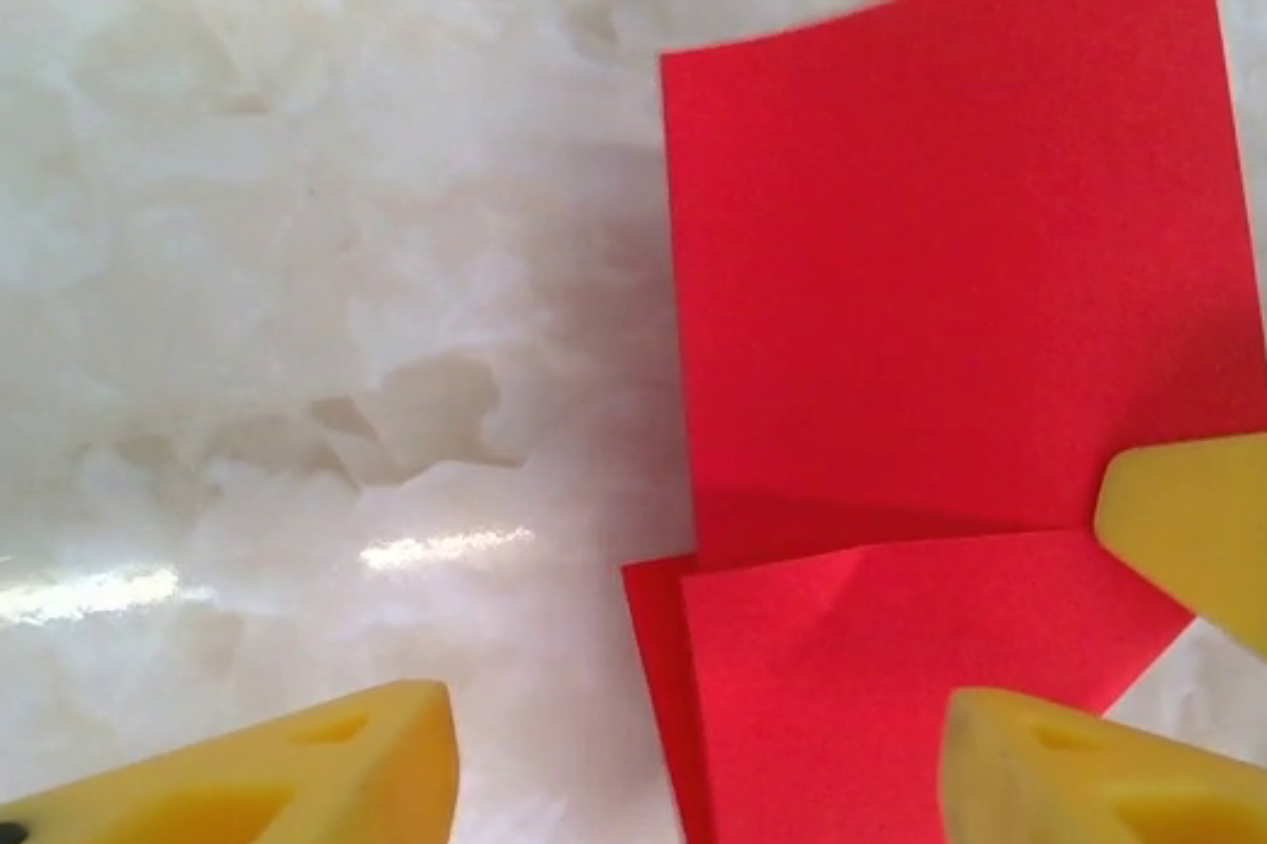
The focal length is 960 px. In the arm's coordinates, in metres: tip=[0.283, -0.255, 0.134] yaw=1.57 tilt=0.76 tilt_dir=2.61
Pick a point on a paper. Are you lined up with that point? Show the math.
Paper: pixel (961, 234)
Where the gripper would land if lowered vertically: (445, 637)
Gap right in the picture ≈ 0.066 m
Gap up in the picture ≈ 0.072 m
Picture right, in the arm's axes = (cos(yaw), sin(yaw)) = (cos(1.57), sin(1.57)) = (0.001, 1.000)
Picture up, in the arm's axes = (-sin(yaw), cos(yaw)) = (-1.000, 0.001)
Move = gap right * picture right + gap up * picture up = 0.066 * (0.001, 1.000) + 0.072 * (-1.000, 0.001) = (-0.072, 0.066) m
New position = tip + move = (0.283, -0.255) + (-0.072, 0.066) = (0.211, -0.189) m
Distance to move = sqrt((-0.072)^2 + 0.066^2) = 0.098 m
Lined up (within 0.02 m)? 0.098 >= 0.02, so no
